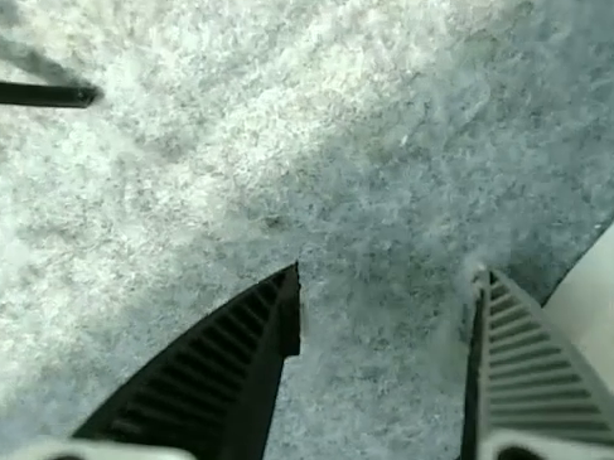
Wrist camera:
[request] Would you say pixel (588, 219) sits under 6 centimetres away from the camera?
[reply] no
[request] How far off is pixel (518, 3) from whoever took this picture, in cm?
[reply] around 10.6 centimetres
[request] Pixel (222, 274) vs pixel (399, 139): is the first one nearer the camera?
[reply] no
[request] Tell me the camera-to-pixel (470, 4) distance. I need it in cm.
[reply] around 10.6 centimetres
